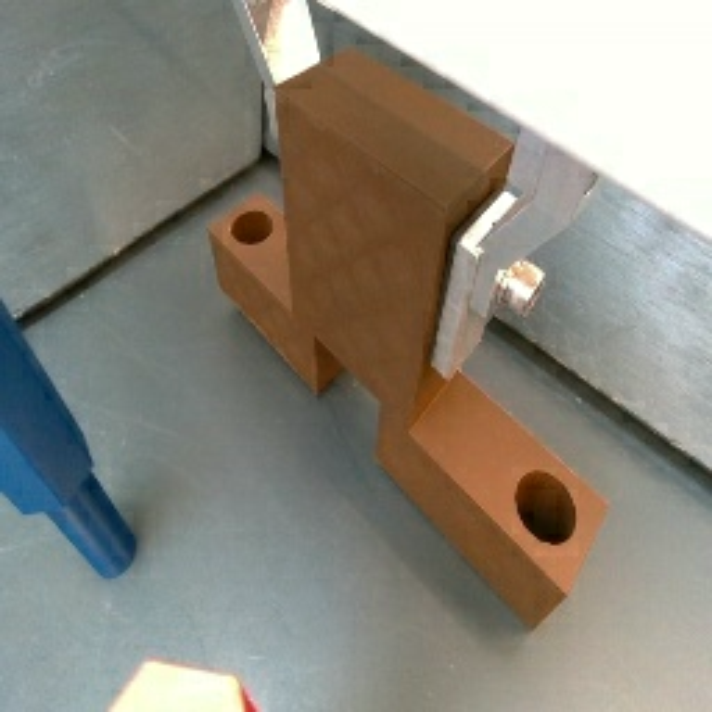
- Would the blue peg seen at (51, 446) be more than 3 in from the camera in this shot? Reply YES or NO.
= YES.
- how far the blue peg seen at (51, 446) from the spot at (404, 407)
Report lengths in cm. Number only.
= 10.9
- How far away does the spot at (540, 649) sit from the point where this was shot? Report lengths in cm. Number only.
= 14.6
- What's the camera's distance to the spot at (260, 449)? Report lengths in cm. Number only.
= 18.7
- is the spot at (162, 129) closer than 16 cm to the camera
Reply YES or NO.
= NO.
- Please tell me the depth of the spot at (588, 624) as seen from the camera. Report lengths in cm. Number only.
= 15.0
